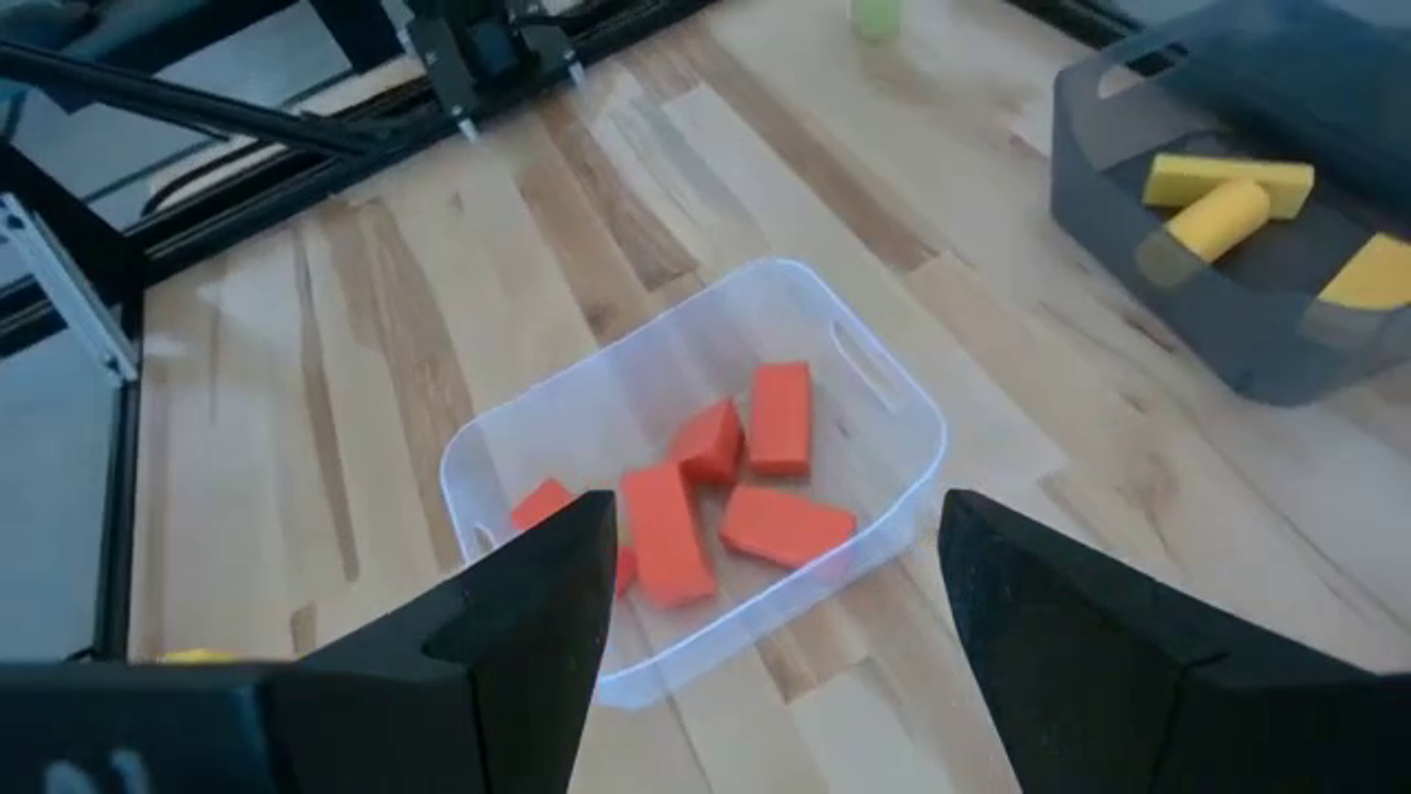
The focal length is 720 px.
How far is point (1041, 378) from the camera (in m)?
0.370
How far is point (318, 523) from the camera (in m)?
0.426
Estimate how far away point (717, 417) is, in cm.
35.6
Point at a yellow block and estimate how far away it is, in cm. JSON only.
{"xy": [1187, 175], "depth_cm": 38.6}
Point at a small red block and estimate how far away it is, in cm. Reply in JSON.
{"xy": [708, 442], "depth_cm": 35.2}
